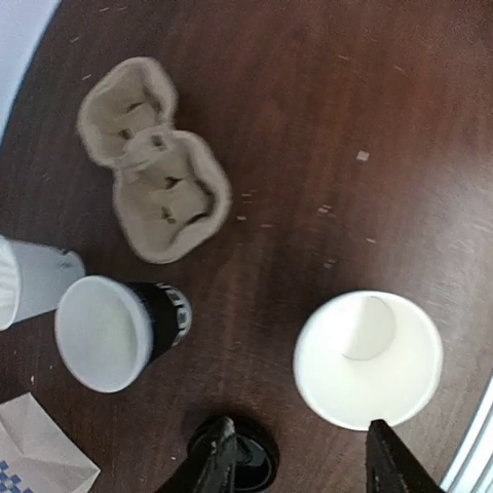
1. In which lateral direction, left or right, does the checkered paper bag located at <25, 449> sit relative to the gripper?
left
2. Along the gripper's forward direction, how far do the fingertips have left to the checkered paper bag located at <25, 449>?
0.101 meters ahead.
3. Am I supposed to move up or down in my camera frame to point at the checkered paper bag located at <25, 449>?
It's down.
